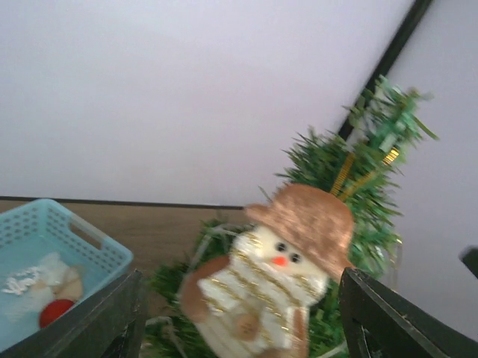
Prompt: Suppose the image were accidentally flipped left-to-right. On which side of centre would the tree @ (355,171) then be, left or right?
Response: left

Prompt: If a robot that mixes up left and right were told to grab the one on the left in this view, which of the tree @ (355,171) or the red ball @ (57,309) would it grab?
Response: the tree

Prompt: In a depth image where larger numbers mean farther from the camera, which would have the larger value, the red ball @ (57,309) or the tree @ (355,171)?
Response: the red ball

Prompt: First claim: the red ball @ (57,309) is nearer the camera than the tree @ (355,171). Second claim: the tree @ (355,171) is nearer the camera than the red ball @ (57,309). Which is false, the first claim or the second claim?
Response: the first claim

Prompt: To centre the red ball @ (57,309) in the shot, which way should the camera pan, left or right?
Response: left

